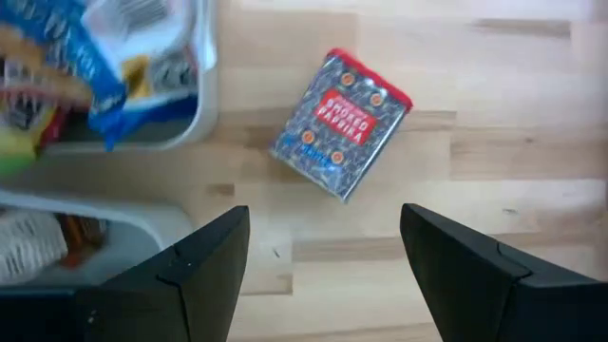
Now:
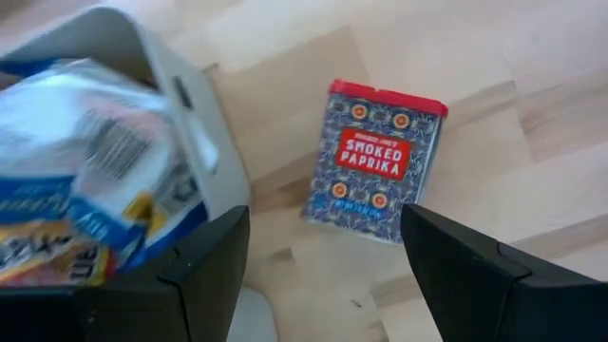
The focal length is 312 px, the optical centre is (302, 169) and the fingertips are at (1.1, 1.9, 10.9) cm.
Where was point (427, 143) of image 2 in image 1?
[389, 125]
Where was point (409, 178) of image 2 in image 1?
[367, 147]
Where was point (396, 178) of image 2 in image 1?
[356, 143]
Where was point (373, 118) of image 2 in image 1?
[356, 89]
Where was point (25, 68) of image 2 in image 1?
out of view
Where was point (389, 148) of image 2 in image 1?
[360, 118]
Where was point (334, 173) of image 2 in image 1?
[308, 122]
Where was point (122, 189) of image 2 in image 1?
[126, 43]
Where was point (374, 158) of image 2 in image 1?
[345, 121]
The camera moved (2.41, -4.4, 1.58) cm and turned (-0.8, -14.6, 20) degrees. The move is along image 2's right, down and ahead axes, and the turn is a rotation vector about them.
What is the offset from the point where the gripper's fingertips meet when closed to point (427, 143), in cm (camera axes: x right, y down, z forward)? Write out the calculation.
In image 1: (389, 125)
Lens distortion: small
Without the rotation = (389, 125) rotated by (0.8, 14.6, -20) degrees = (457, 71)
Disparity in y = 71 - 143 = -72 px
Pixels from centre = 71 - 169 = -98 px
Depth = (focal length · move down - pixels from centre · move ahead) / disparity = (312 · (-4.4) - (-98) · 1.58) / (-72) = (-1372.8 - (-154.84)) / (-72) = -1217.96 / (-72) = 16.9 cm
Right of the camera = (x - centre x) · depth / focal length = (427 - 302) · 16.9 / 312 = 6.8 cm
Down from the camera = (y - centre y) · depth / focal length = (143 - 169) · 16.9 / 312 = -1.4 cm
Offset = (right, down, depth) - fingertips = (6.8, -1.4, 16.9) - (1.1, 1.9, 10.9) = (5.7, -3.3, 6.0) cm
Would the fingertips close on that exact spot? no
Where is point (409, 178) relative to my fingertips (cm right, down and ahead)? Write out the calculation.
In image 1: (367, 147)
Lens distortion: small
Without the rotation = (367, 147) rotated by (0.8, 14.6, -20) degrees = (441, 103)
Disparity in y = 103 - 178 = -75 px
Pixels from centre = 103 - 169 = -66 px
Depth = (focal length · move down - pixels from centre · move ahead) / disparity = (312 · (-4.4) - (-66) · 1.58) / (-75) = (-1372.8 - (-104.28)) / (-75) = -1268.52 / (-75) = 16.9 cm
Right of the camera = (x - centre x) · depth / focal length = (409 - 302) · 16.9 / 312 = 5.8 cm
Down from the camera = (y - centre y) · depth / focal length = (178 - 169) · 16.9 / 312 = 0.5 cm
Offset = (right, down, depth) - fingertips = (5.8, 0.5, 16.9) - (1.1, 1.9, 10.9) = (4.7, -1.4, 6.0) cm
Would the fingertips close on that exact spot? no
